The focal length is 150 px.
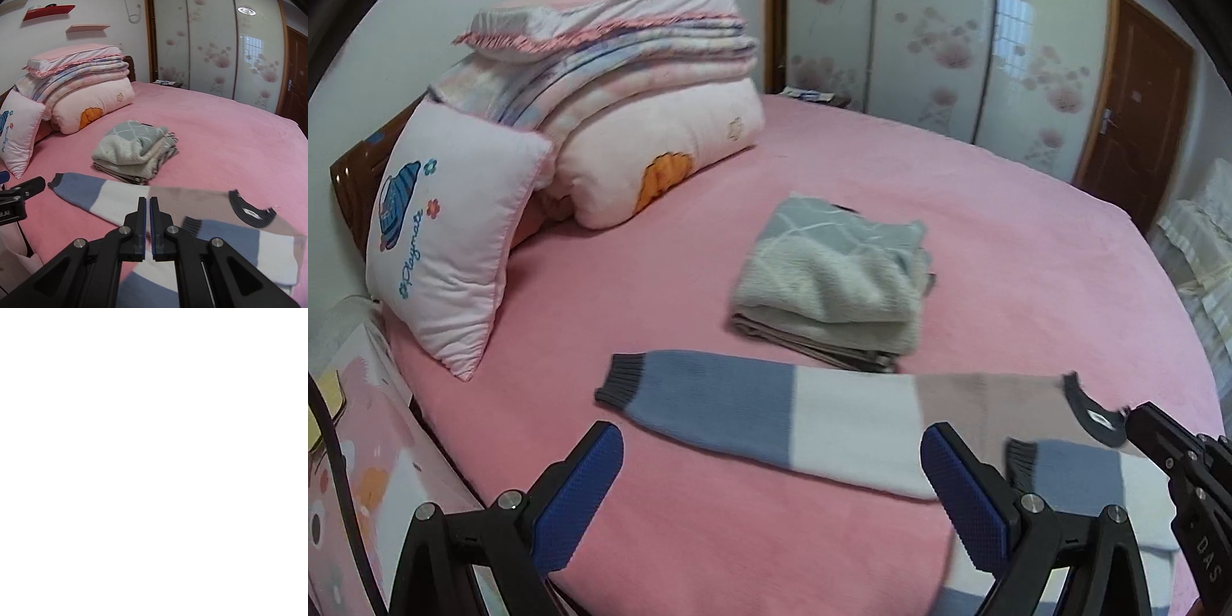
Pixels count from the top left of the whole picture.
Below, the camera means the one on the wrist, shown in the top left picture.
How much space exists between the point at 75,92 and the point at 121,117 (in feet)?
1.071

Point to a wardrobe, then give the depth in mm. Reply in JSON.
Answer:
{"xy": [218, 47], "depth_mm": 1444}

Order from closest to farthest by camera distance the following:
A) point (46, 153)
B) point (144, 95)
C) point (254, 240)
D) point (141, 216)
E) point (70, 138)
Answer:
1. point (141, 216)
2. point (254, 240)
3. point (46, 153)
4. point (70, 138)
5. point (144, 95)

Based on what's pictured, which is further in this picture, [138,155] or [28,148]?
[28,148]

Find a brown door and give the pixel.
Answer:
(301, 71)

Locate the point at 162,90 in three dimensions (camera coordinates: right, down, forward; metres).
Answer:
(0.093, -0.673, 1.427)

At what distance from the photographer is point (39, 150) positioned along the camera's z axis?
599 mm

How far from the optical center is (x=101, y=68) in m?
0.704

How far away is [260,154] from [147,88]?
1330 millimetres

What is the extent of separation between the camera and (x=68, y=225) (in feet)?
1.004

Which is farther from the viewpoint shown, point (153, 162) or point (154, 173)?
point (154, 173)

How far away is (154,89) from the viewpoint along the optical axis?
1450mm

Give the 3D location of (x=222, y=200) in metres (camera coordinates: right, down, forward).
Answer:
(0.192, 0.124, 0.355)

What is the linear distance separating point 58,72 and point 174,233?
0.806 m

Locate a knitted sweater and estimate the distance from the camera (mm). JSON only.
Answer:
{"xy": [218, 213], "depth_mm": 326}

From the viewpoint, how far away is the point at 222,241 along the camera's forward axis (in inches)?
2.46

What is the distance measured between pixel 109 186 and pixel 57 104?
532 mm

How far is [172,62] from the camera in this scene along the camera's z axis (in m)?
1.957

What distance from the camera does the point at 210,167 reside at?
0.483m

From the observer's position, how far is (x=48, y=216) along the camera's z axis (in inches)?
12.57
